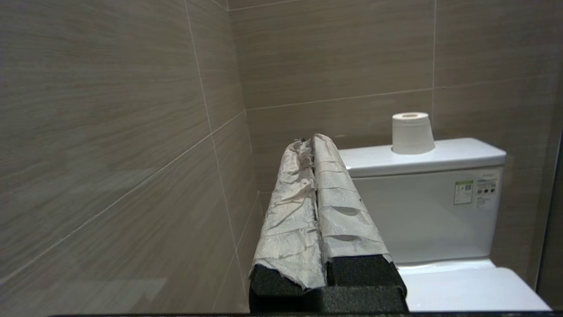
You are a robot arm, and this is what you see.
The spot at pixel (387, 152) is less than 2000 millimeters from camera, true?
yes

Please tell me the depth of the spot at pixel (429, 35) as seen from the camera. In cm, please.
87.5 centimeters

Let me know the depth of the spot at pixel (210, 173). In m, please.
0.627 meters

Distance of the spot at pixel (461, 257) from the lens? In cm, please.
76.3 centimeters

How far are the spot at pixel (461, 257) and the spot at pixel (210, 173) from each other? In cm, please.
69.8 centimeters

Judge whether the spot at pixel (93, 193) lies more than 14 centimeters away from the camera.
yes

